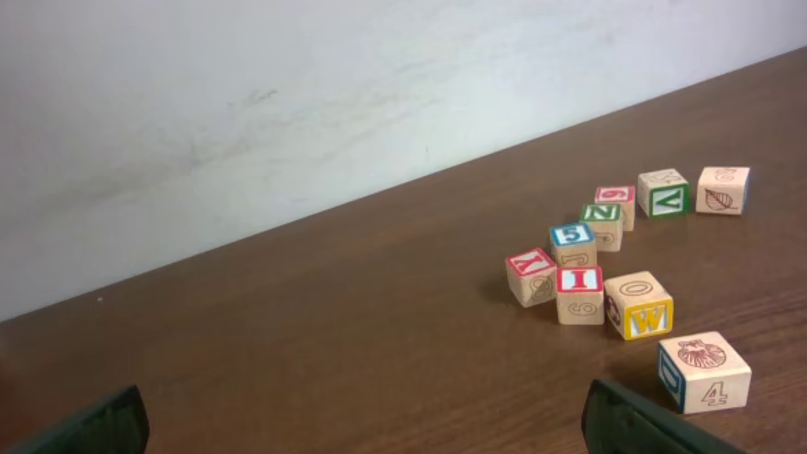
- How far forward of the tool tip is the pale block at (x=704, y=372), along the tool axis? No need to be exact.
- about 0.11 metres
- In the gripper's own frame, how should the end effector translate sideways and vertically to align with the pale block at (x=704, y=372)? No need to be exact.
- right 0.18 metres, down 0.09 metres
